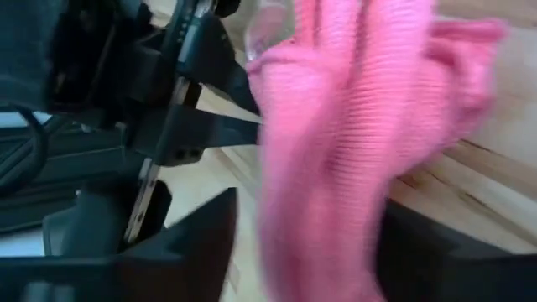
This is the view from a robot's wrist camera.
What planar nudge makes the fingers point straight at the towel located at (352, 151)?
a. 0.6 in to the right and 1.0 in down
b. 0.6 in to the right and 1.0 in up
b
